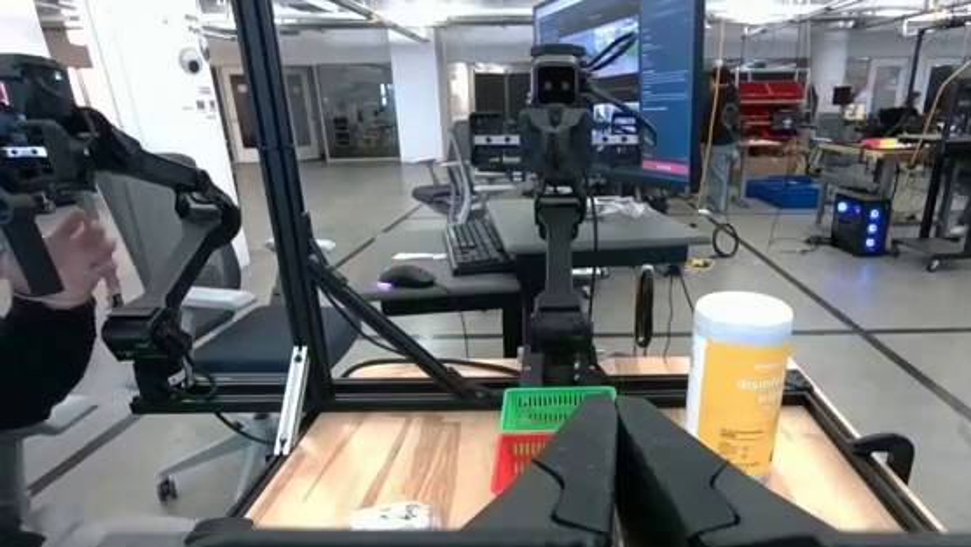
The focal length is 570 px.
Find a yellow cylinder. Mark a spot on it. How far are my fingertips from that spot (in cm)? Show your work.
Where the fingertips would meet: at (614, 414), depth ≈ 10.9 cm
Yellow cylinder: at (739, 385), depth ≈ 61.9 cm
Forward = object depth - fingertip depth = 61.9 - 10.9 = 51.0 cm
Right of the fingertips ≈ 18.6 cm
Down from the fingertips ≈ 5.5 cm
Straight-line distance = sqrt(forward^2 + right^2 + down^2) = sqrt(51.0^2 + 18.6^2 + 5.5^2) = 54.6 cm
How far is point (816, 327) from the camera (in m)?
3.409
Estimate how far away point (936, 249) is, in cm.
459.8
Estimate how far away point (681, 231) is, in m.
1.285
